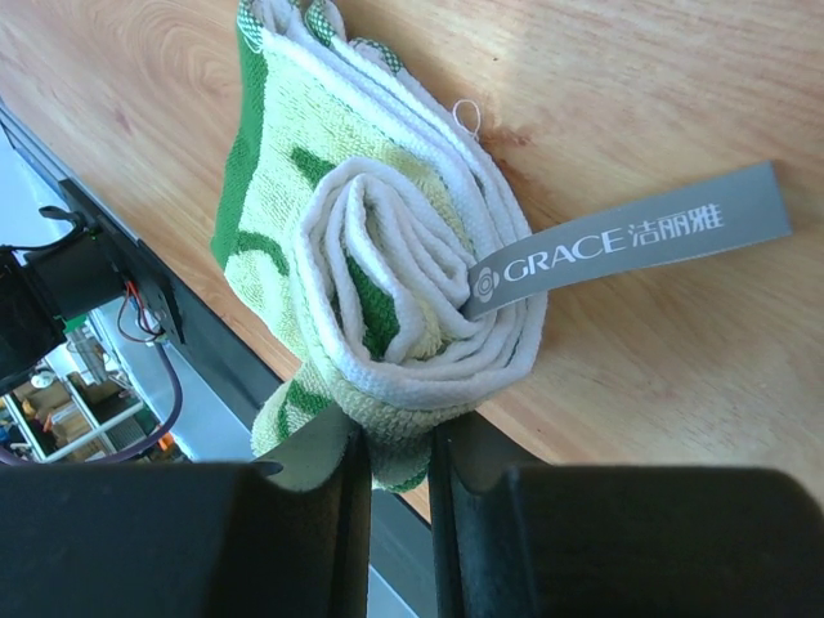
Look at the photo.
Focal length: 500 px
1. I want to know how far the cloth is from the camera.
0.108 m.
2. Estimate depth: the grey label.
0.082 m.
3. How wide is the grey label, for grasping purposes?
0.012 m.
4. How much is the distance from the cloth near <362, 200> to the grey label near <730, 211>?
0.069 m.
